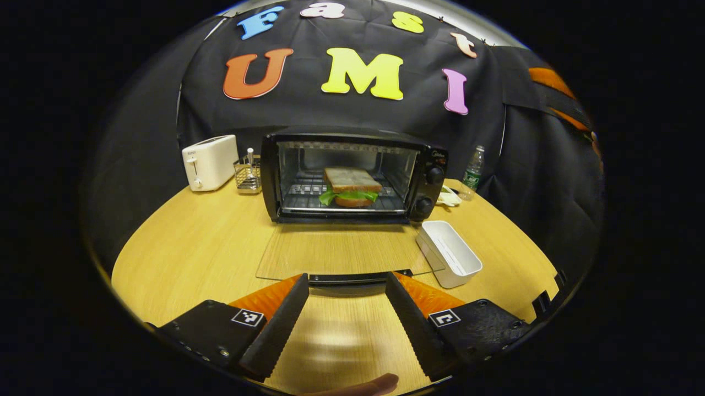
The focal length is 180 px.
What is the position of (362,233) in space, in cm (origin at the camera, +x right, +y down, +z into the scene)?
(2.4, 7.0, 34.0)

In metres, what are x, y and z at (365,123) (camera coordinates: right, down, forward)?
(0.060, -0.345, 0.617)

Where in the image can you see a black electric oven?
[345, 136]

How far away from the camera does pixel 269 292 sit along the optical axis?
10.0 cm

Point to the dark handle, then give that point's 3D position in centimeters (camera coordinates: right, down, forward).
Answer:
(358, 278), at (1.1, 10.9, 20.3)

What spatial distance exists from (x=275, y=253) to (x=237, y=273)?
8.0 cm

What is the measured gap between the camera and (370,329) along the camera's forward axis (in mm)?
161

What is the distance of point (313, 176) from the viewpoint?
48.3 centimetres

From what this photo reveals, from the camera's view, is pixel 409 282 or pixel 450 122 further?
pixel 450 122

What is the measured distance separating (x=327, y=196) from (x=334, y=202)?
1.9 cm

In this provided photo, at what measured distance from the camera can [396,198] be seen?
0.370 metres

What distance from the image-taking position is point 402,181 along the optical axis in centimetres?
35.8

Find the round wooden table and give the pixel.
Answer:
(193,247)

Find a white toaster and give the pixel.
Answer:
[209,161]

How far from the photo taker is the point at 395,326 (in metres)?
0.164

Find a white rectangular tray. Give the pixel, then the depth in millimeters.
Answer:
(449, 253), 289 millimeters

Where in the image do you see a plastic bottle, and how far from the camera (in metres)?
(472,171), 0.453 metres

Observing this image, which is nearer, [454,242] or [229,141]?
[454,242]

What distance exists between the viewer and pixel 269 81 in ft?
1.550

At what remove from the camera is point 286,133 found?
24.3 centimetres

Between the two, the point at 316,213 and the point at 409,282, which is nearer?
the point at 409,282

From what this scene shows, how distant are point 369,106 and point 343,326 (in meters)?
0.732

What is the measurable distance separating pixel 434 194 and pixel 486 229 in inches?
9.10
